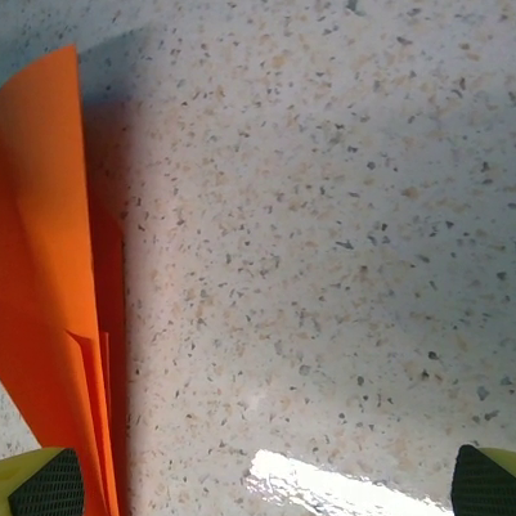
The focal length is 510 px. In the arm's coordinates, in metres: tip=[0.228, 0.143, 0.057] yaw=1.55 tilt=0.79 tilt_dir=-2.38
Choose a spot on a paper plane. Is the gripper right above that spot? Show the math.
Paper plane: at (40, 306)
Going straight down, the gripper lands at: (379, 423)
Offset right in the image ≈ -0.134 m
Offset up in the image ≈ 0.035 m
Image right, in the arm's axes = (cos(yaw), sin(yaw)) = (cos(1.55), sin(1.55)) = (0.021, 1.000)
Image up, in the arm's axes = (-sin(yaw), cos(yaw)) = (-1.000, 0.021)
Move = offset right × image right + offset up × image up = -0.134 × (0.021, 1.000) + 0.035 × (-1.000, 0.021) = (-0.038, -0.133) m
New position = tip + move = (0.228, 0.143) + (-0.038, -0.133) = (0.190, 0.010) m
Distance to move = √((-0.038)² + (-0.133)²) = 0.138 m
Lined up (within 0.02 m)? 0.138 ≥ 0.02, so no
